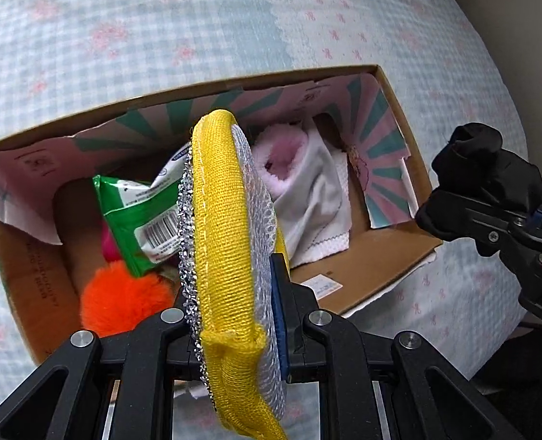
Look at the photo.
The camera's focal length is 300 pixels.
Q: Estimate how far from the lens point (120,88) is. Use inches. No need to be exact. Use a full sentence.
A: Point (120,88) lies at roughly 9 inches from the camera.
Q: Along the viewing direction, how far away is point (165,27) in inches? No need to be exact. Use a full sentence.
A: Seen from the camera, point (165,27) lies at a depth of 10 inches.
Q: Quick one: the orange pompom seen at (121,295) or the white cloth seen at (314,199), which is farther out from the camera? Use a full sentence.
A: When the white cloth seen at (314,199) and the orange pompom seen at (121,295) are compared by camera distance, the farther is the white cloth.
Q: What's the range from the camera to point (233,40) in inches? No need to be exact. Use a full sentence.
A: Looking through the camera, point (233,40) is about 11 inches away.
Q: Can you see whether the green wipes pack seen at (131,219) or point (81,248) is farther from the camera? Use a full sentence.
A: Depth comparison of the green wipes pack seen at (131,219) and point (81,248): the farther is point (81,248).
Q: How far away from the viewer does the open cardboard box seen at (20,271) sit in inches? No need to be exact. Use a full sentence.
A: The open cardboard box seen at (20,271) sits 5 inches from the camera.
